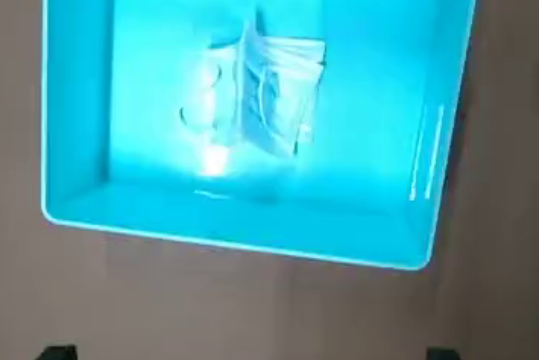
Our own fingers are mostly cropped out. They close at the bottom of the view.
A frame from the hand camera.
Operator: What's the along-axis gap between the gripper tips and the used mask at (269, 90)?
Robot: About 39.0cm
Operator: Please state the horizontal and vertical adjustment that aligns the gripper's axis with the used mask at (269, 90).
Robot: 1.4cm left and 7.1cm up
